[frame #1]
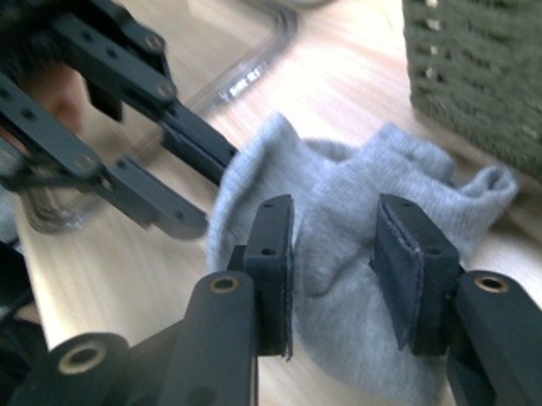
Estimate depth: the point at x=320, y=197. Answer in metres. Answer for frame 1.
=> 0.102
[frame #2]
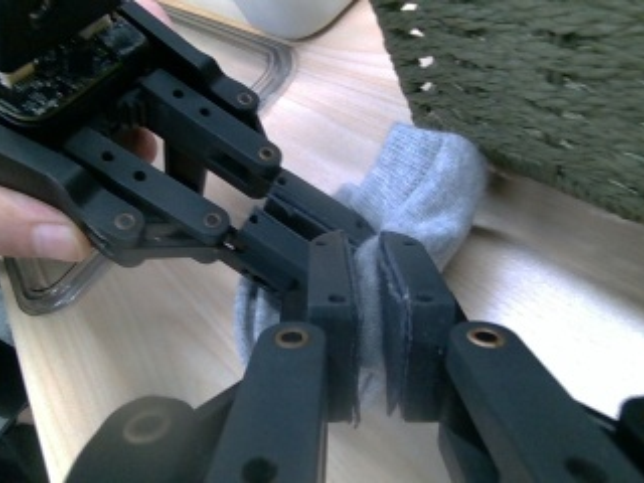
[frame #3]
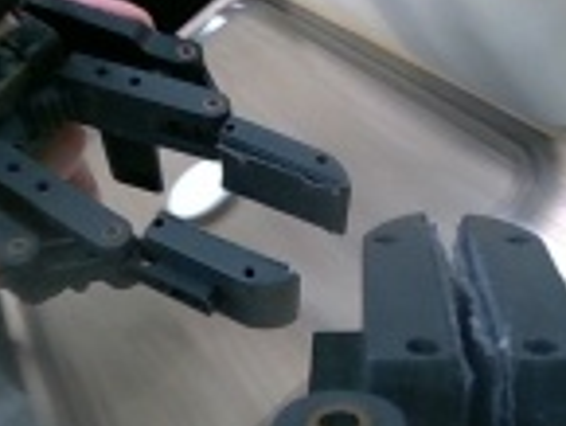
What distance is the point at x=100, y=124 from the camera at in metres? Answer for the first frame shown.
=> 0.254
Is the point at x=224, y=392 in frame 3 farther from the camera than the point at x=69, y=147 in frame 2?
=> Yep.
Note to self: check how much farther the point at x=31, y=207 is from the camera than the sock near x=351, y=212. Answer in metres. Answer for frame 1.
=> 0.132
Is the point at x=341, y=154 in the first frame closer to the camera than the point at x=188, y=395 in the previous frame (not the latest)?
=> Yep.
